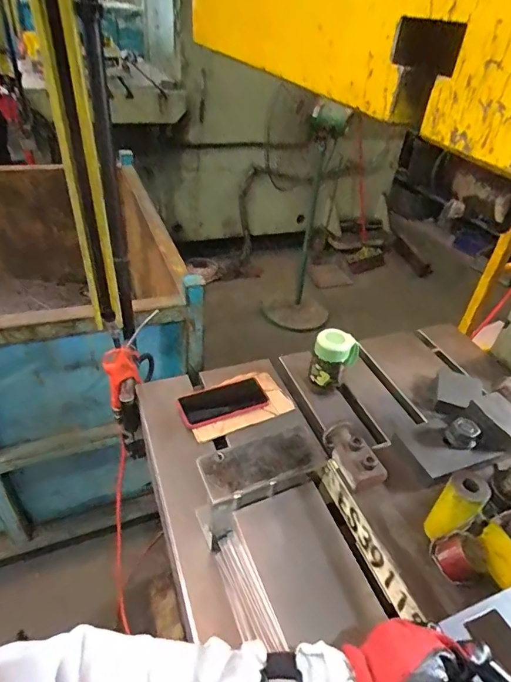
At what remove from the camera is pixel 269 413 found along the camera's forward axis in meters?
0.82

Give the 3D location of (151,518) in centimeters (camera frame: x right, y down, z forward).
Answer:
(-40.1, 68.3, 167.0)

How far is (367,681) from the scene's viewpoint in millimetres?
291

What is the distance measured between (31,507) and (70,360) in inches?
23.66

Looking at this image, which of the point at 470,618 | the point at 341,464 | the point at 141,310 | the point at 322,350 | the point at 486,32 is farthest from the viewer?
the point at 141,310

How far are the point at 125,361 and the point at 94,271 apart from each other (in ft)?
0.61

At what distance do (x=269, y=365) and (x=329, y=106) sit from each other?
1.76 m

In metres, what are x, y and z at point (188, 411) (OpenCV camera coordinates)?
(-0.125, 0.132, 0.817)

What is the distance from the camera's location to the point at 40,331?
973 millimetres

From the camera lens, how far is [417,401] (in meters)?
0.90

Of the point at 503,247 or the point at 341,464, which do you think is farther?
the point at 503,247

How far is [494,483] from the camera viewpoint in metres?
0.55

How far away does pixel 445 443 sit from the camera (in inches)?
24.17

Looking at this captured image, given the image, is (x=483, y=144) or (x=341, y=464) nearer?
(x=483, y=144)

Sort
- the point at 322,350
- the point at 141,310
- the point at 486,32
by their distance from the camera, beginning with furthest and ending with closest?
the point at 141,310 → the point at 322,350 → the point at 486,32

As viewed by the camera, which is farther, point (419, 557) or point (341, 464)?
point (341, 464)

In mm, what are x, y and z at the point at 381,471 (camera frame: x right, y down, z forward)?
(157, 162, 541)

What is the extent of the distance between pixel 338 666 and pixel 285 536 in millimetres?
272

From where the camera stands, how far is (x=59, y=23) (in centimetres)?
52.2

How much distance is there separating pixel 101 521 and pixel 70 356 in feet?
2.52

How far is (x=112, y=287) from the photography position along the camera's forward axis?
0.77m

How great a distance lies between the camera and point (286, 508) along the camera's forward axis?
0.58m

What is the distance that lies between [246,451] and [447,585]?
10.99 inches
